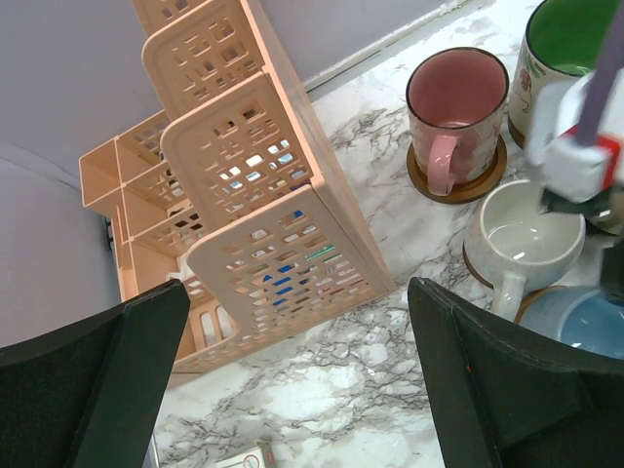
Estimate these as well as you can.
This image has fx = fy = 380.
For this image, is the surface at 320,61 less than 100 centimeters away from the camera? Yes.
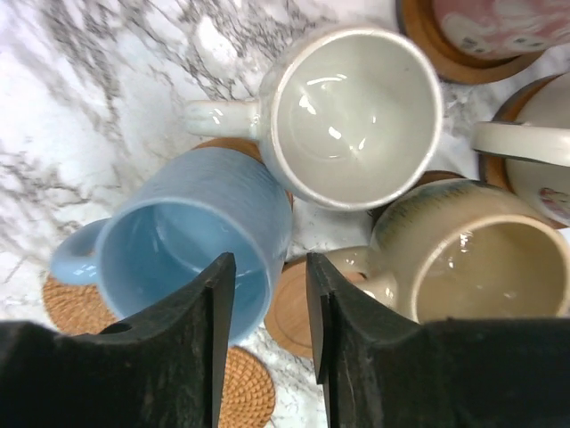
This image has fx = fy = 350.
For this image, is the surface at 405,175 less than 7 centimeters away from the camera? No.
